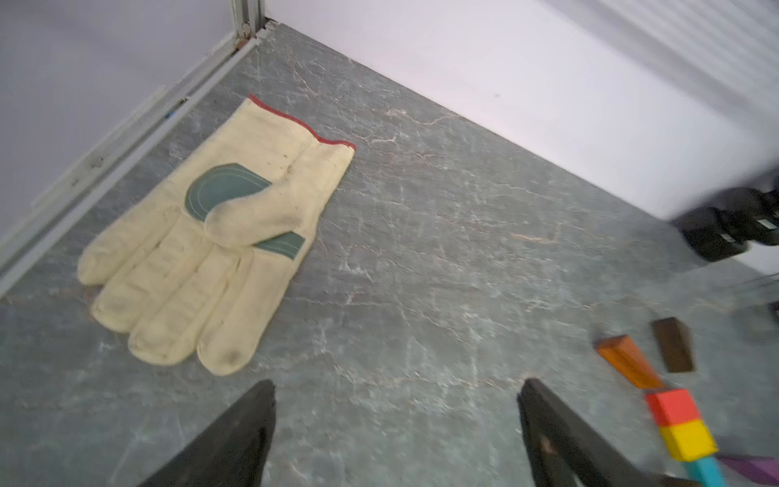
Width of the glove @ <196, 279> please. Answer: Somewhere near 13.4 centimetres.
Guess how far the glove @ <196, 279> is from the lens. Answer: Estimated at 20.9 centimetres.
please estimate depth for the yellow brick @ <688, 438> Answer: Its depth is about 29.7 centimetres.
